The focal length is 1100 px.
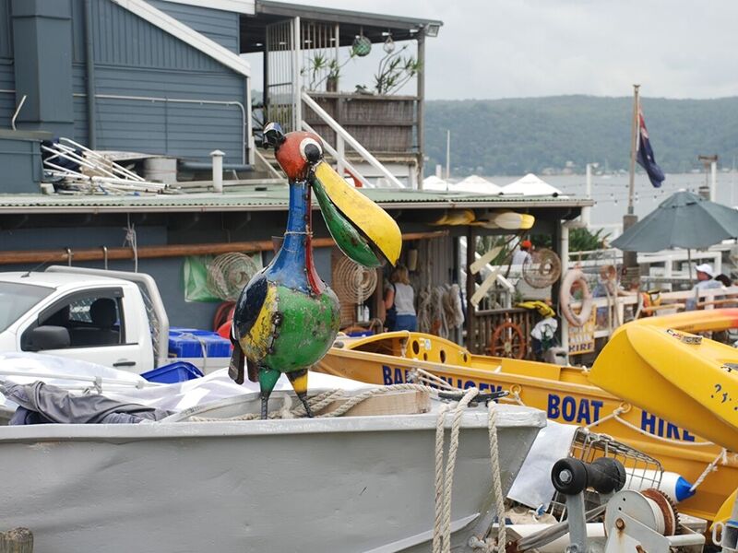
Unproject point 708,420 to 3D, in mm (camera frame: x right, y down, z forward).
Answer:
(1917, 816, 6246)

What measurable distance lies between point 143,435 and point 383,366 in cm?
643

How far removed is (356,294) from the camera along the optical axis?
51.5 feet

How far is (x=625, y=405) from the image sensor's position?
31.7 feet

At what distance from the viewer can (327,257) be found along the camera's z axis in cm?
1573

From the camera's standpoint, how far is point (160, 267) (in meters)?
13.9

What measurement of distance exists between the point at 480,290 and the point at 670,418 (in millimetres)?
11578

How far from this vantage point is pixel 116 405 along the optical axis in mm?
6133

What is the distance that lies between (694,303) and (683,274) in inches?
327

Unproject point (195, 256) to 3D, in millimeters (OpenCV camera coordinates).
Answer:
(-2238, -255, 14219)

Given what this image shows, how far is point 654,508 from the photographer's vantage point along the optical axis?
5.48 m

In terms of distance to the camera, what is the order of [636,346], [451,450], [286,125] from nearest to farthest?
[451,450] < [636,346] < [286,125]

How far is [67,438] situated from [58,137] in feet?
43.7

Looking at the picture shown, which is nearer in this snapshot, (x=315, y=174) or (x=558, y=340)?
(x=315, y=174)

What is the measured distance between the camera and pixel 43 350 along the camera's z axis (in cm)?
891

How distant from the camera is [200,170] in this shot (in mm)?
20094

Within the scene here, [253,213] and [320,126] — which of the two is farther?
[320,126]

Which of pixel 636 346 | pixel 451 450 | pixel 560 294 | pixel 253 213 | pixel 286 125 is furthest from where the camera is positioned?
pixel 286 125

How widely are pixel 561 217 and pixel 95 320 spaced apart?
36.8ft

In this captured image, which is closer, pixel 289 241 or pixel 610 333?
pixel 289 241

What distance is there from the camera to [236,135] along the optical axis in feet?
69.8

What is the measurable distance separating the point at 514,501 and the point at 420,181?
16814 millimetres

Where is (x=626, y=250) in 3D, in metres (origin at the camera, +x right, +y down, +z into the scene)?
(4.38, -0.45, 18.77)
